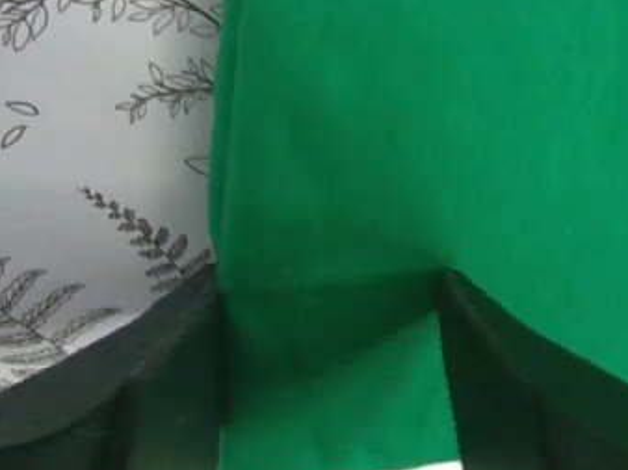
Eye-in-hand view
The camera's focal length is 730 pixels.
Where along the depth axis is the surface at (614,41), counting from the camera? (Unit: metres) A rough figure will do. Its depth is about 0.14 m.
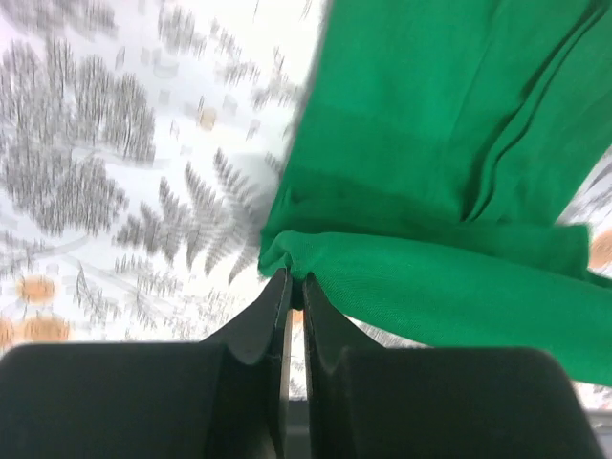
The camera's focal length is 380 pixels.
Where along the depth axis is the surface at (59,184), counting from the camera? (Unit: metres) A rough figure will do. Its depth is about 0.21 m.
